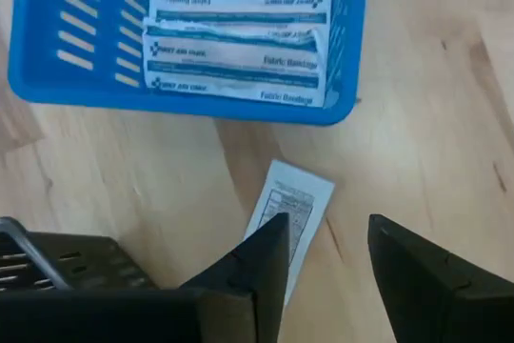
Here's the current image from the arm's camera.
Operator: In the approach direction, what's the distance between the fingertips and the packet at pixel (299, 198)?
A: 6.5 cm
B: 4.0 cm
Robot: B: 4.0 cm
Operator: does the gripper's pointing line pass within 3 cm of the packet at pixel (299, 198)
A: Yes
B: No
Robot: A: Yes
